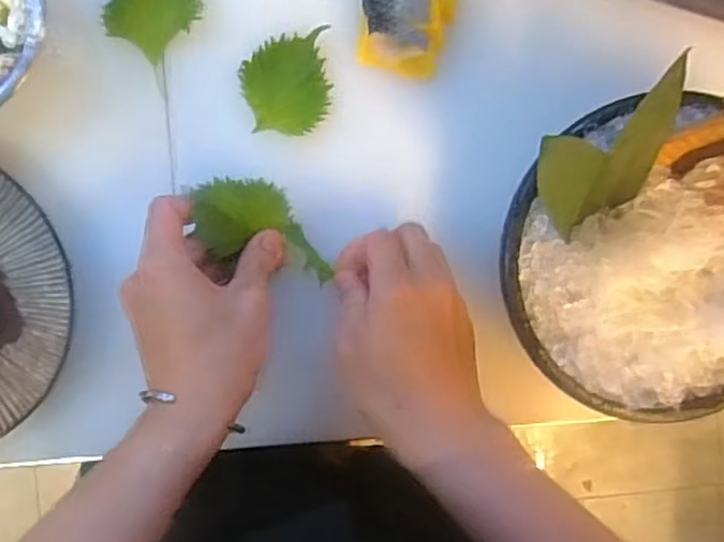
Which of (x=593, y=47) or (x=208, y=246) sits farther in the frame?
(x=593, y=47)

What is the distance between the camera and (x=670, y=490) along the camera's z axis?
1482 mm

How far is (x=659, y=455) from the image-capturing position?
1.49m

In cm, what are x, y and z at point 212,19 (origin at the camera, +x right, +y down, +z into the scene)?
(-9.6, -15.9, 45.4)

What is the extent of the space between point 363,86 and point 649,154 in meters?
0.18

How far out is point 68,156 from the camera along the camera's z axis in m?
0.44

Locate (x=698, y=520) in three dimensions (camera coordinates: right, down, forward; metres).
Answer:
(0.676, 0.508, 1.479)

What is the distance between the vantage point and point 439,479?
0.38 metres

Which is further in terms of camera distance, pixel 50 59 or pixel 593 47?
pixel 593 47

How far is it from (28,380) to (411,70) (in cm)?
31.9

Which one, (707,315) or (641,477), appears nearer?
(707,315)

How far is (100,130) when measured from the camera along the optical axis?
44.8 cm

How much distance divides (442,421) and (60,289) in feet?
0.83

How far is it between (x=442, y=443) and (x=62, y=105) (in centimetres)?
30.7

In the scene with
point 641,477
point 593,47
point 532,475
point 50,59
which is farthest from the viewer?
point 641,477

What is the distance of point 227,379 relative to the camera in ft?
1.29

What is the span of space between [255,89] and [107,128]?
98mm

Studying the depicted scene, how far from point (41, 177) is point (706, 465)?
1455mm

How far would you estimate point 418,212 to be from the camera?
49.4 centimetres

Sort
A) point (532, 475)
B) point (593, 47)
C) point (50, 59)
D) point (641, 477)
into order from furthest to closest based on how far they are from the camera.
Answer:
point (641, 477), point (593, 47), point (50, 59), point (532, 475)

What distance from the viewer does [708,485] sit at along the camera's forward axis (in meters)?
1.48

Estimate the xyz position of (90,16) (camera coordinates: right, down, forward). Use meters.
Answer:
(-0.169, -0.157, 0.437)

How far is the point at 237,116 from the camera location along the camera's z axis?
462mm
